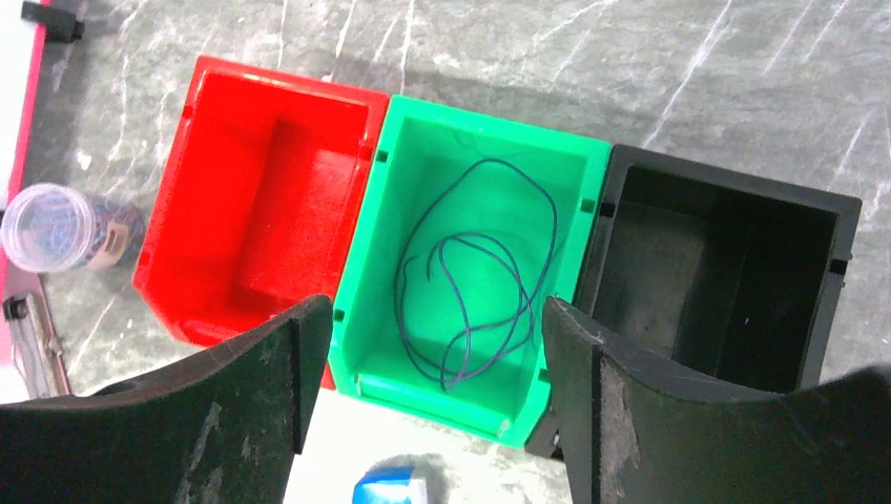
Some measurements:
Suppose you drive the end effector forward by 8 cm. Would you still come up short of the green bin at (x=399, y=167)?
yes
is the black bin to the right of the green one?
yes, it is
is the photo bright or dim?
bright and well lit
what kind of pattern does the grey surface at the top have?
it has a marble-like look with pale streaks running across it.
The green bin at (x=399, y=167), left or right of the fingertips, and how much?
2.6 cm left
